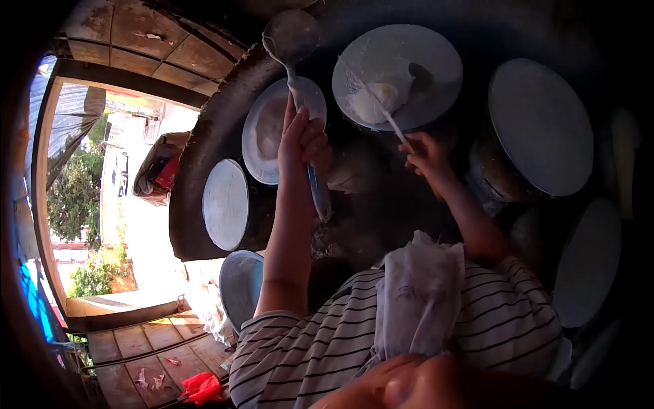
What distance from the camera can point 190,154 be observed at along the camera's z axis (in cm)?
83.6

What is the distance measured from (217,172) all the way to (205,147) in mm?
196

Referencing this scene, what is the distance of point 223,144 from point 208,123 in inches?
7.02

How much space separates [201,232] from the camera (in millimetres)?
1004

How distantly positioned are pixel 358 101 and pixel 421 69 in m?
0.20

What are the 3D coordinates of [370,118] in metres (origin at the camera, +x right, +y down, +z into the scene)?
(0.098, -0.195, 0.483)

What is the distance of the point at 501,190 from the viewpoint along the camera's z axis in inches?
20.50

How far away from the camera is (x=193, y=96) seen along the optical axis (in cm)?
148.2

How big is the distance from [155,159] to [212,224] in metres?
1.21

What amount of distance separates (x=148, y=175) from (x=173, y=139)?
40.3 centimetres

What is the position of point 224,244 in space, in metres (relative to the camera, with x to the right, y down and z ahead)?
(-0.433, 0.189, 0.763)

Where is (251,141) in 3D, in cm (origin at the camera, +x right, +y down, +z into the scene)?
(-28.4, -20.5, 69.9)

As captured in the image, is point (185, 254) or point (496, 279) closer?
point (496, 279)

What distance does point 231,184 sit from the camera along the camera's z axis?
0.75 m

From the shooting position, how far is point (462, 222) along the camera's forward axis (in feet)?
1.10

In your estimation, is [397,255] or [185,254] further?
[185,254]

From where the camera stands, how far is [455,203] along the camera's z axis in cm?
33.6

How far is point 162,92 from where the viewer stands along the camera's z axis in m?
1.51

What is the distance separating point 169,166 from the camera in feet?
4.73

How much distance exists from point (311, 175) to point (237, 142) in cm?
82.6
